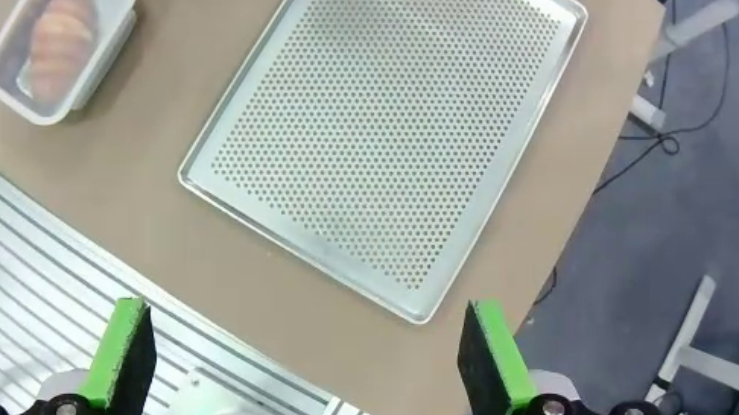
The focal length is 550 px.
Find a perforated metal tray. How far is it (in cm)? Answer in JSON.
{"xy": [364, 140], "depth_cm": 57.8}
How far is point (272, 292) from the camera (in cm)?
56.7
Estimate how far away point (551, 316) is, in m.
1.38
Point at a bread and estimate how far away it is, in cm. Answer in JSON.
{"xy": [63, 34], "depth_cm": 56.7}
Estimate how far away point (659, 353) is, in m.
1.35
